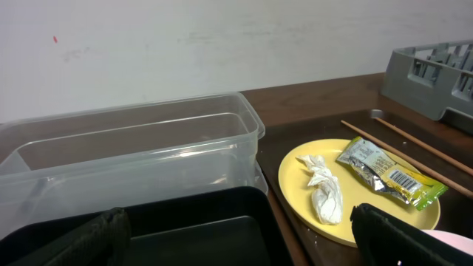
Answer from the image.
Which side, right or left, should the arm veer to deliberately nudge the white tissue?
right
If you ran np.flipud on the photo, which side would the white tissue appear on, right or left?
right
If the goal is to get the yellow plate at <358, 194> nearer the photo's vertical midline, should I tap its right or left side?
right
